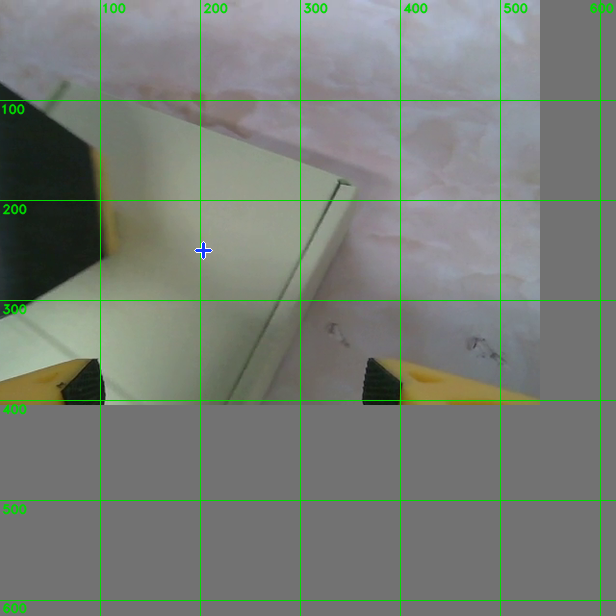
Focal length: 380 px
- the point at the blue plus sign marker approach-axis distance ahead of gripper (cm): 5.1
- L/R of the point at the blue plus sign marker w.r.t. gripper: left
